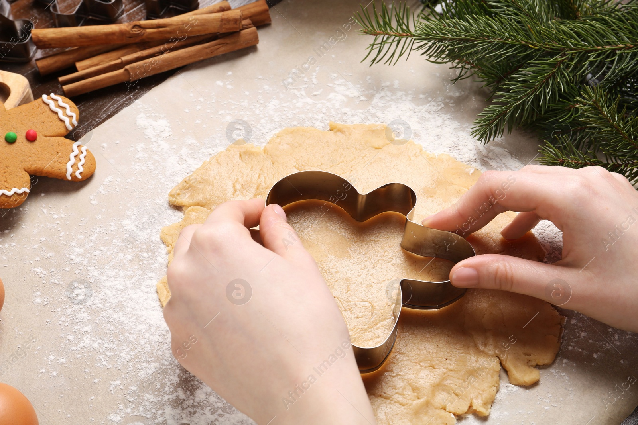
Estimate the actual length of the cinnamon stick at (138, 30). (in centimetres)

12.3

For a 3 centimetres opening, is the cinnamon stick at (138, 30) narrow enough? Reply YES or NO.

YES

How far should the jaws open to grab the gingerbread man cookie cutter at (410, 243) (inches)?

3.5

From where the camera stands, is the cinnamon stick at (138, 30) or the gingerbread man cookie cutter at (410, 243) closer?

gingerbread man cookie cutter

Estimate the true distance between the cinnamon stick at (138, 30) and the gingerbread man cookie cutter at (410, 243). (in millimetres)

205

